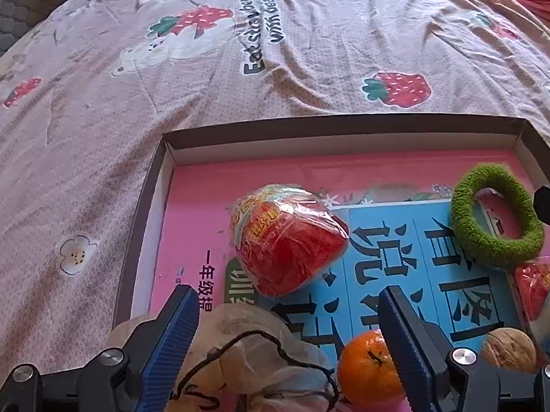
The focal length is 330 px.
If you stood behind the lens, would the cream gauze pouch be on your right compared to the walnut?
no
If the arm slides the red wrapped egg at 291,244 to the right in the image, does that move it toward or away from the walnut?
toward
